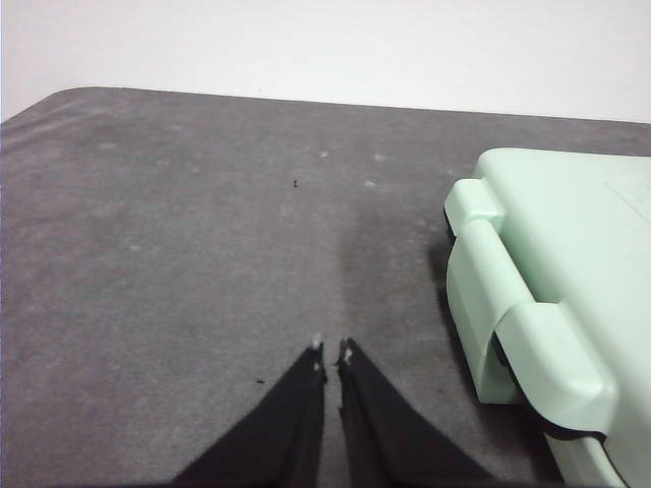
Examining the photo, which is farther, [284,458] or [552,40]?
[552,40]

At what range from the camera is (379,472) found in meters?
0.071

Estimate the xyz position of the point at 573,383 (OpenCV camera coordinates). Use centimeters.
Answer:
(8.7, 5.0, 16.8)

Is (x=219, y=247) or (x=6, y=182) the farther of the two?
(x=6, y=182)

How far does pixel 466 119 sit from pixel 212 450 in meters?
0.658

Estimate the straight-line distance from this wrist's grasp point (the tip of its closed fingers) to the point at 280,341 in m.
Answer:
0.162

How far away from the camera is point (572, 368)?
6.79 inches

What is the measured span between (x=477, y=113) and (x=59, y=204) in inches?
21.95

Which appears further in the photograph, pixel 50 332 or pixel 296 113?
pixel 296 113

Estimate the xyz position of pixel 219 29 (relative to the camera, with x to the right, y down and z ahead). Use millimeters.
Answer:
(-153, -288, 621)

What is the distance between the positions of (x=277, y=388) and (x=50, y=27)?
71.4 centimetres

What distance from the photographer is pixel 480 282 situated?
0.779 ft

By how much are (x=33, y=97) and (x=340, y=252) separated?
580mm

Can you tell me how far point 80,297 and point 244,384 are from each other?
0.429 feet

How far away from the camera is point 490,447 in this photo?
0.228 m

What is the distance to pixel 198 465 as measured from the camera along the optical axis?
0.071 m

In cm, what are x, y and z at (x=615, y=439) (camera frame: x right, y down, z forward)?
(10.0, 6.9, 16.3)

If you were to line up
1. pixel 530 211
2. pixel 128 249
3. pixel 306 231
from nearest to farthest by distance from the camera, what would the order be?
pixel 530 211, pixel 128 249, pixel 306 231

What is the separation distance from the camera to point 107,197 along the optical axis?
1.332ft

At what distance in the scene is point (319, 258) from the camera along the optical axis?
0.352 metres

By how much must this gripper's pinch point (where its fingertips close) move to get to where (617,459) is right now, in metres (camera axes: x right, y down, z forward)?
(0.099, 0.046, 0.039)

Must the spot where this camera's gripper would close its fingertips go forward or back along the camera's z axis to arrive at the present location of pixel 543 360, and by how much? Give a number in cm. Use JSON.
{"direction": "forward", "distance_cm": 5.7}

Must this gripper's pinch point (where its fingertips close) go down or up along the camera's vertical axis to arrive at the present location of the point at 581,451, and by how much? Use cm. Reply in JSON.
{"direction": "down", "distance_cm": 5.0}

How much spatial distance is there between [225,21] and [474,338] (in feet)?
1.810

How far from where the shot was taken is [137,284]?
0.313 m

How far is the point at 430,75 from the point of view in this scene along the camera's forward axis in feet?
2.148

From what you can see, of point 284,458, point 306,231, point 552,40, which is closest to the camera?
point 284,458
